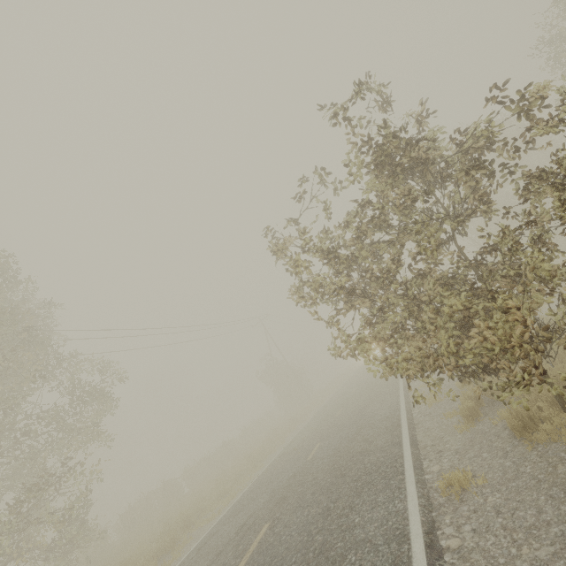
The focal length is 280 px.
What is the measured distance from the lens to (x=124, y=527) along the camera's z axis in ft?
60.6

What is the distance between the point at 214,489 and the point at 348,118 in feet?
54.9

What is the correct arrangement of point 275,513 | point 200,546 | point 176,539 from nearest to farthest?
point 275,513, point 200,546, point 176,539

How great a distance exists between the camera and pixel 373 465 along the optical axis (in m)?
6.57

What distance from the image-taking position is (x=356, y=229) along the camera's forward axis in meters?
5.01

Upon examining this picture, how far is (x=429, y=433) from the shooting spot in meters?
6.96

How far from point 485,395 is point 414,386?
5941 millimetres

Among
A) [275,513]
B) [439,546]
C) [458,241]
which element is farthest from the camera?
[458,241]

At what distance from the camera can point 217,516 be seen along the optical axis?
10898mm

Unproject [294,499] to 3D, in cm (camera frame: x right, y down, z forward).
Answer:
(30, 548, 718)

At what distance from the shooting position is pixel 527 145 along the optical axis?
12.4 feet

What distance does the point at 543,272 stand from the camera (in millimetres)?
3322

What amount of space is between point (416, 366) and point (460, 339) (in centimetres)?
113

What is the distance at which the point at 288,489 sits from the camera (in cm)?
812

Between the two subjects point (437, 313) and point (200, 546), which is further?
point (200, 546)

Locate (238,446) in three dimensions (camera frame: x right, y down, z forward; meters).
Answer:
(-4.61, 16.83, 29.19)

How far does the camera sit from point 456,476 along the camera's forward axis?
4.50 meters

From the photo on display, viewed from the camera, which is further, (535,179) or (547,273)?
(535,179)

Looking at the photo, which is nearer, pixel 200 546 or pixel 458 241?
pixel 200 546
